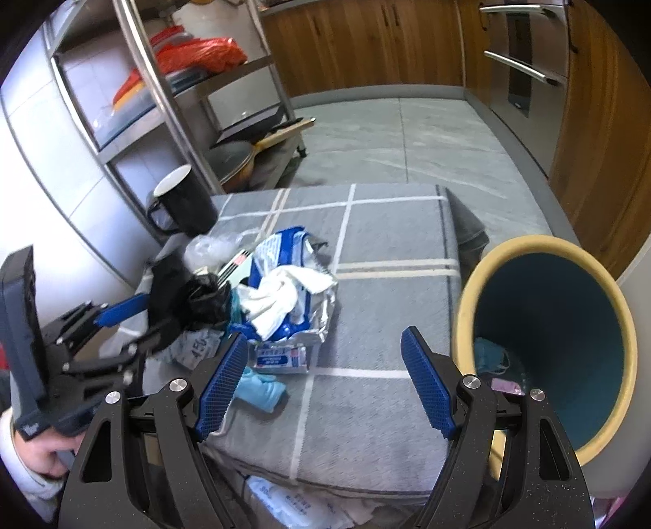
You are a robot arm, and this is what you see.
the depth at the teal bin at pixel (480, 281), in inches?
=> The teal bin at pixel (480, 281) sits about 8.1 inches away.
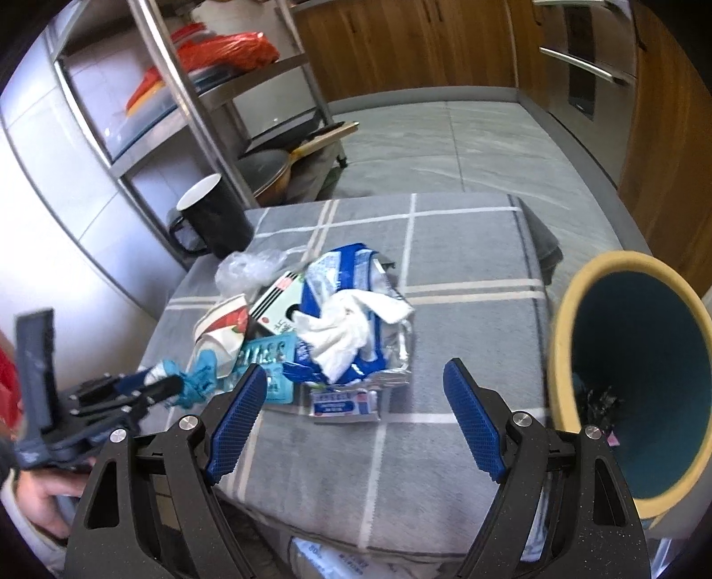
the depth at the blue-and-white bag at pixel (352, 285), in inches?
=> The blue-and-white bag at pixel (352, 285) sits about 9.6 inches away.
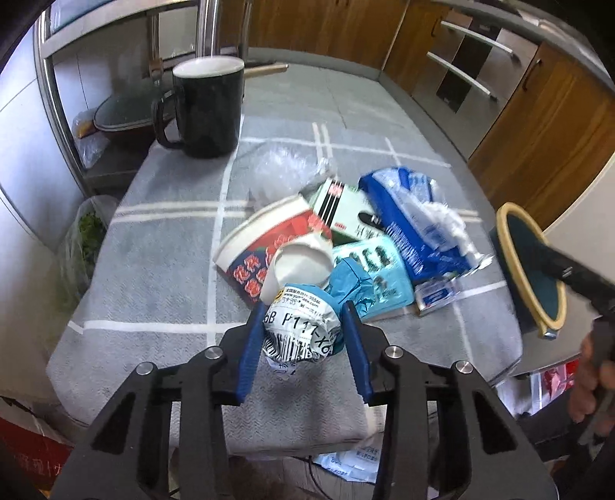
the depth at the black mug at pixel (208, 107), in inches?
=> The black mug at pixel (208, 107) sits about 7.8 inches away.
